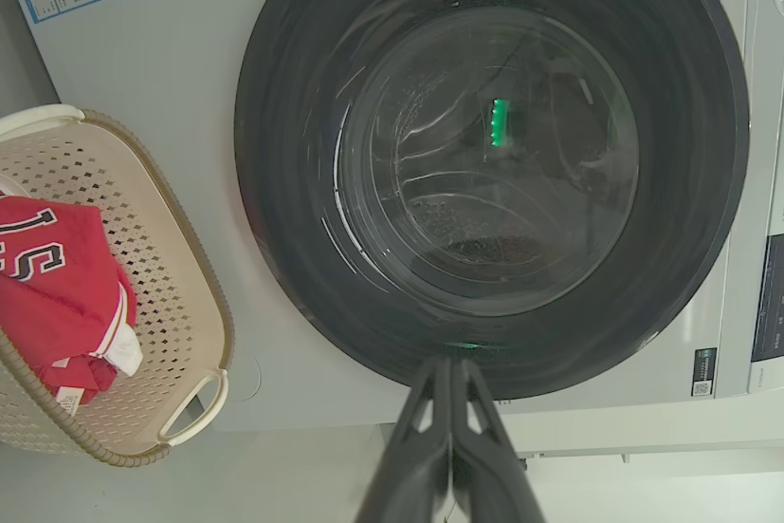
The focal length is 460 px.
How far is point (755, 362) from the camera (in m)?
0.544
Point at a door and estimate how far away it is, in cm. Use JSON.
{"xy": [495, 180], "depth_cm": 48.8}
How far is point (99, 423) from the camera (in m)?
0.381
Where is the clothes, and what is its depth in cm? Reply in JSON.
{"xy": [41, 284], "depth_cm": 32.3}
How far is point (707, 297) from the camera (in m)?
0.509
